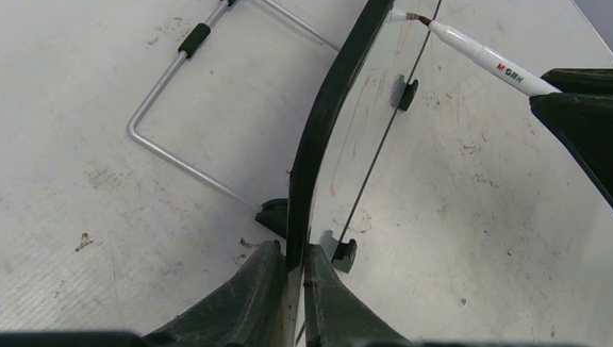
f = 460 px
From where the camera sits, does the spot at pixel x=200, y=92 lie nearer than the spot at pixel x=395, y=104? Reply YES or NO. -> YES.
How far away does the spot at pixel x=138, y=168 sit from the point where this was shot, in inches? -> About 11.0 inches.
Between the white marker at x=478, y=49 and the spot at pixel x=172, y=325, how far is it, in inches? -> Approximately 8.4 inches.
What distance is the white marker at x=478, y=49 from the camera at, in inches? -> Estimated at 9.4 inches.
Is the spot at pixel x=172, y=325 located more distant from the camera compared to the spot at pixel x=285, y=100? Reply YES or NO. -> NO.
